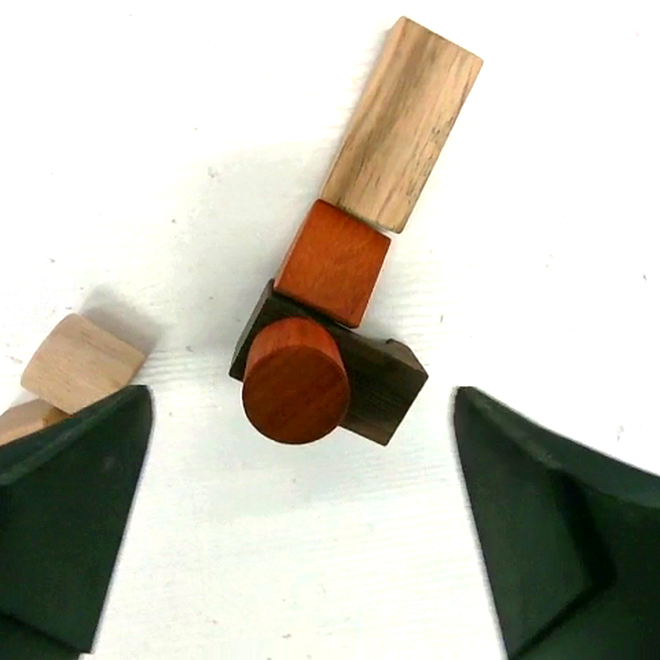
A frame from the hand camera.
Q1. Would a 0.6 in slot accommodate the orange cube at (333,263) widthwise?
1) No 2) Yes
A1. 1) No

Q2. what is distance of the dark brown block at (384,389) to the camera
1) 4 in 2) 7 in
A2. 2) 7 in

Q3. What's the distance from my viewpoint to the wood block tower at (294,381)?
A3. 6 in

